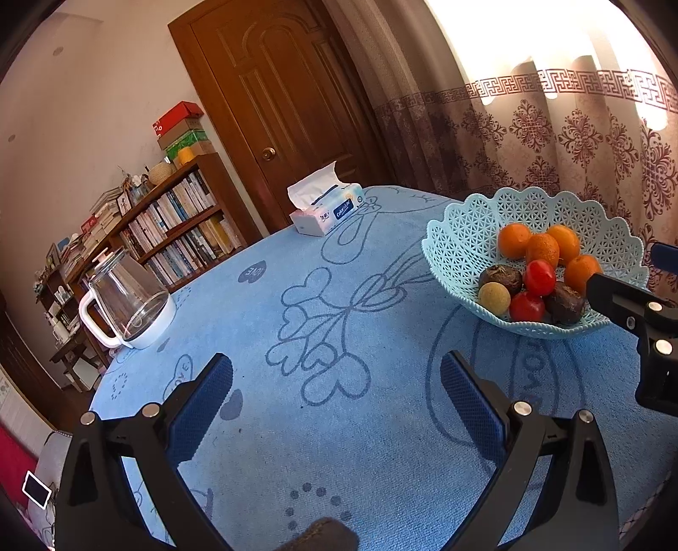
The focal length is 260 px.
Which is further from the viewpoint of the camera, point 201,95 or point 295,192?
point 201,95

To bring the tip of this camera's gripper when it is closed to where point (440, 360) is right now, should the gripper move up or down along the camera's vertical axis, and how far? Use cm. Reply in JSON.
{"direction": "down", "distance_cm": 2.8}

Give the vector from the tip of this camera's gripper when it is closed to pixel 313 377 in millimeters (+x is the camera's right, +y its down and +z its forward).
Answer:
(-20, 53, 92)

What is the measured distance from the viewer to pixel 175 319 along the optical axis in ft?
1.446

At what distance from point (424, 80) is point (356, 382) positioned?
3.317ft

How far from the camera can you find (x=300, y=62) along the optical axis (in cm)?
99.6

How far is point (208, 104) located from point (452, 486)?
162.7 centimetres

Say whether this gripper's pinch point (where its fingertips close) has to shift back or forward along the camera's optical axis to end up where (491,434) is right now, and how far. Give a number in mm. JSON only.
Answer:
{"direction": "back", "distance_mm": 70}

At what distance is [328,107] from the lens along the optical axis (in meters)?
1.148

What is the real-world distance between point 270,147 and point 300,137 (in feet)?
0.555

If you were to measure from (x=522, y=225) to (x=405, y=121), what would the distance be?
0.842 m

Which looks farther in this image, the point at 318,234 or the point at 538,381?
the point at 318,234

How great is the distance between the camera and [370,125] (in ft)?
3.952

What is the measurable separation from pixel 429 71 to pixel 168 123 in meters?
1.224

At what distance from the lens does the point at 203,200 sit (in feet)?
3.838

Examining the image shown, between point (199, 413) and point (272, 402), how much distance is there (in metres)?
0.152

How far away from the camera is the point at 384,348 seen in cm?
21.9

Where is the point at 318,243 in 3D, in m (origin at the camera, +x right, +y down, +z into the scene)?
(-0.031, -0.063, 0.450)

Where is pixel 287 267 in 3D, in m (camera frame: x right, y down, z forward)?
(-0.081, -0.019, 0.419)

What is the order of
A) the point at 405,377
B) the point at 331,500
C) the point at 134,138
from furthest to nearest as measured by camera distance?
1. the point at 134,138
2. the point at 405,377
3. the point at 331,500

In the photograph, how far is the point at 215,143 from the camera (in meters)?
1.177

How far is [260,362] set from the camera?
26.6 cm

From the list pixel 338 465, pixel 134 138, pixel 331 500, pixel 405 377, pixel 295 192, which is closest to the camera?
pixel 331 500

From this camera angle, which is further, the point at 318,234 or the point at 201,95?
the point at 201,95

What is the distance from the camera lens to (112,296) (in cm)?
37.4

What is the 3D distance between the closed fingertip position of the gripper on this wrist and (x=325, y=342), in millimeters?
126

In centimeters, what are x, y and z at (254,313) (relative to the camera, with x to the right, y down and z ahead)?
(-11.3, 4.7, 34.7)
